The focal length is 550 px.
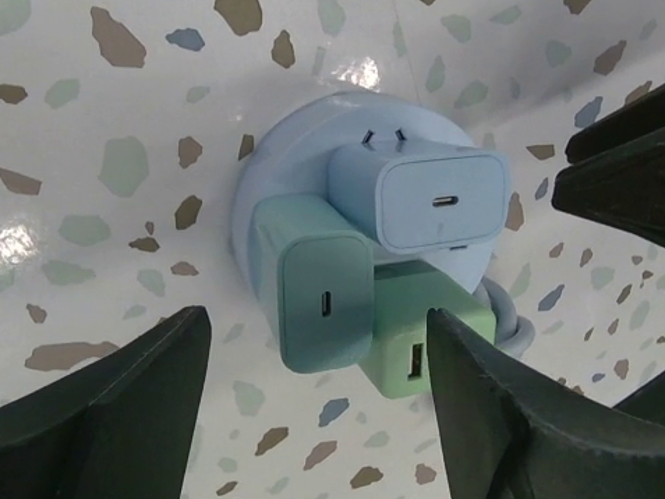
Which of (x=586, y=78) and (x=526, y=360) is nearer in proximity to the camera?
(x=586, y=78)

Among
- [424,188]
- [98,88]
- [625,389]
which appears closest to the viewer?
[424,188]

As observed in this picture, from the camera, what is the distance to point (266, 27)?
0.184 meters

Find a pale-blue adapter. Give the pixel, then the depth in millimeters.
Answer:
(428,197), 149 millimeters

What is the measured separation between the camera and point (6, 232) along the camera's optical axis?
17.9 centimetres

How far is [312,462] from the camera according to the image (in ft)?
0.911

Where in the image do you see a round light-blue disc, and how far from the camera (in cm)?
[296, 141], 17.6 cm

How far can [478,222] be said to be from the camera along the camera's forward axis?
0.156m

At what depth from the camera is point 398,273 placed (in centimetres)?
17.9

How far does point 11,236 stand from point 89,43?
6.8cm

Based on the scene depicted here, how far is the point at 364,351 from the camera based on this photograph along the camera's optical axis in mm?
161

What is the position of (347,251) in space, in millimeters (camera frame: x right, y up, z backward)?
(4, -1, -147)

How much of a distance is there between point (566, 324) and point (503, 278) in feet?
0.220

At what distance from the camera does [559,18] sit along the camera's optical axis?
0.228 meters

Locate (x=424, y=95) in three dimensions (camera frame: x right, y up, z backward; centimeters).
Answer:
(3.7, 6.3, -21.8)

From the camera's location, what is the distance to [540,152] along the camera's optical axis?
0.832 feet

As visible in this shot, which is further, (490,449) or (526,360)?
(526,360)

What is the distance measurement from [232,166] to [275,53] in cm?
4.3

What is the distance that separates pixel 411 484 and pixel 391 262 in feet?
0.620
